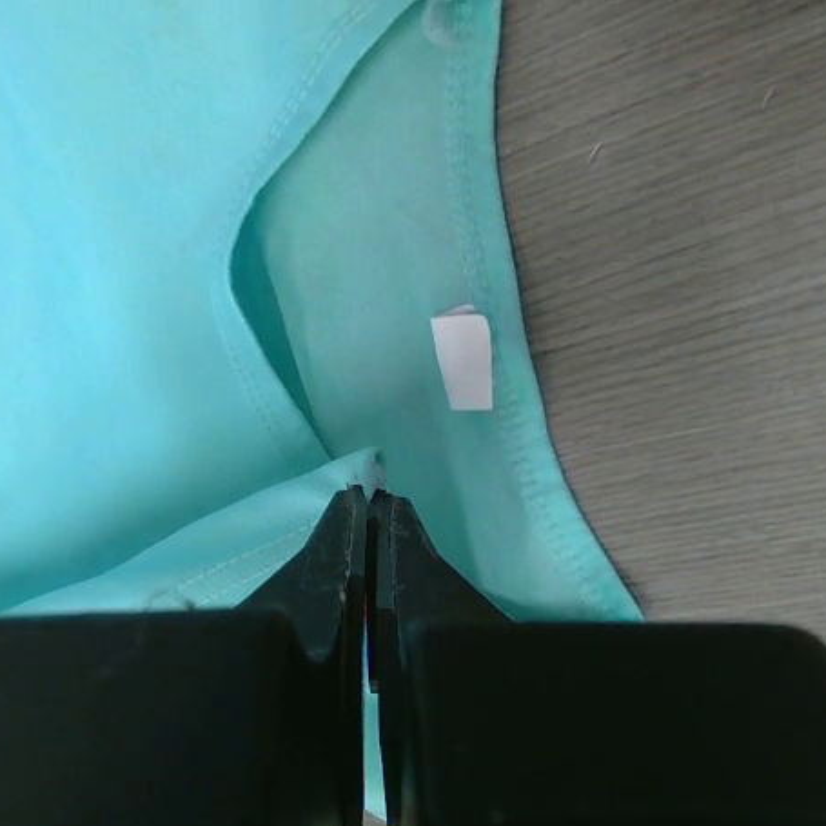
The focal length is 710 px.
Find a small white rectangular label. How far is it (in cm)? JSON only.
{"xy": [463, 360], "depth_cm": 19.7}
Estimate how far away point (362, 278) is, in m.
0.204
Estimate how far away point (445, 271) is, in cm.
19.6
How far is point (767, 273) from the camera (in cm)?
17.1
